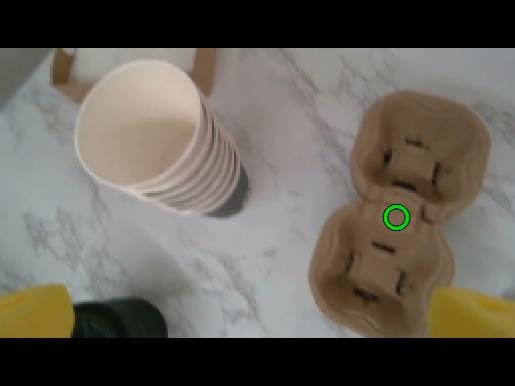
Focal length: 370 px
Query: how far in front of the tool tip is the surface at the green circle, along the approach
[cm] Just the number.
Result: 19.1
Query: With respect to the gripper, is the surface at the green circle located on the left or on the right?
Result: right
